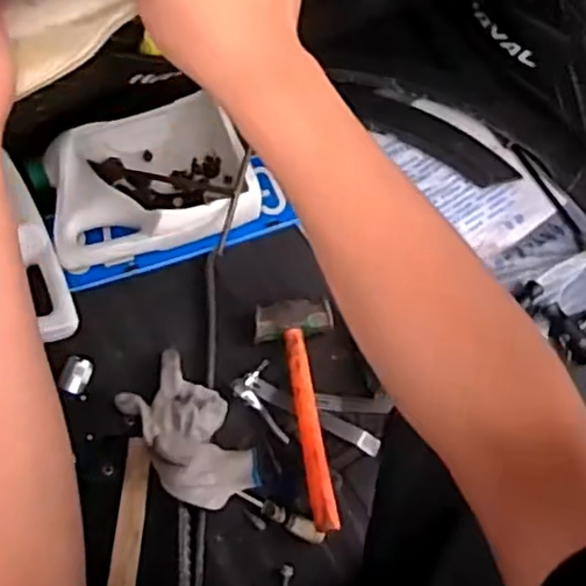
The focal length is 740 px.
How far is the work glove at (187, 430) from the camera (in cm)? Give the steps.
Opposite edges: (162, 352), (242, 492)
Real span ≈ 20.6 cm
Span in pixels = √((242 − 162)² + (492 − 352)²) = 161 px
Depth = focal length × real span / span in pixels = 740 × 20.6 / 161 = 94.7 cm
